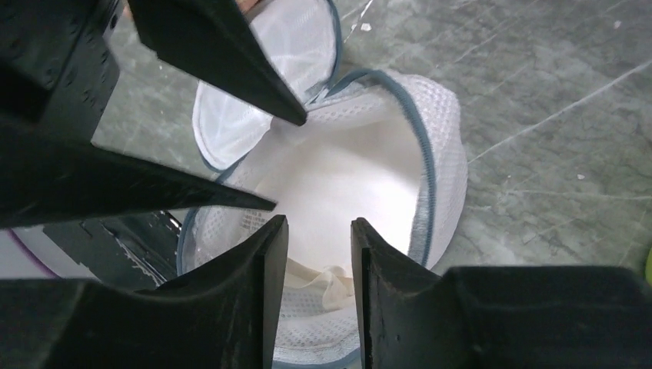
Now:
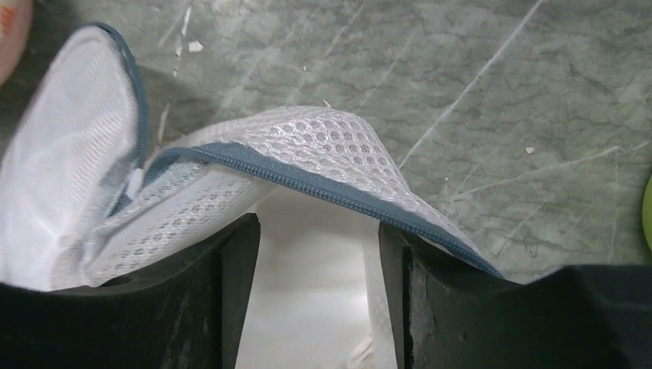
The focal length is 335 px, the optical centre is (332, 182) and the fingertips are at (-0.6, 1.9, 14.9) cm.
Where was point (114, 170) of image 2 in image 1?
[314, 87]
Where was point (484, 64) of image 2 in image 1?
[570, 103]
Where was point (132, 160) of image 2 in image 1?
[324, 84]
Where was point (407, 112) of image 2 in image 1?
[498, 120]
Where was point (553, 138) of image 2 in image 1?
[602, 174]
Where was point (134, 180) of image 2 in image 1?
[322, 94]
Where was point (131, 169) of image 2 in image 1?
[322, 89]
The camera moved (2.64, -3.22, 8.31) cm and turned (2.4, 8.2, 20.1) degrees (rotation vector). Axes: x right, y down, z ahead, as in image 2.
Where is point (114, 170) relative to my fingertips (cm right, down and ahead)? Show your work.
Same point in image 1: (314, 87)
Lens distortion: small
Without the rotation = (314, 87) rotated by (-2.4, -8.2, -20.1) degrees = (237, 120)
Parallax in x = 237 - 114 = 123 px
Pixels from centre = 237 - 332 = -95 px
Depth = (focal length * move right - pixels from centre * move ahead) / parallax = (335 * 2.64 - (-95) * 8.31) / 123 = (884.4 - (-789.45)) / 123 = 1673.85 / 123 = 13.6 cm
Right of the camera ≈ -9.0 cm
Down from the camera ≈ -0.5 cm
Offset = (right, down, depth) - fingertips = (-9.0, -0.5, 13.6) - (-0.6, 1.9, 14.9) = (-8.4, -2.4, -1.3) cm
Between the fingers? no
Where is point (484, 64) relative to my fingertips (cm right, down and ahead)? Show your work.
Same point in image 1: (570, 103)
Lens distortion: small, but there's too little parallax to triangulate reliably
Depth by eye ≈ 18.3 cm
Right of the camera ≈ 8.4 cm
Down from the camera ≈ -6.6 cm
Offset = (right, down, depth) - fingertips = (8.4, -6.6, 18.3) - (-0.6, 1.9, 14.9) = (9.0, -8.5, 3.4) cm
Between the fingers? no
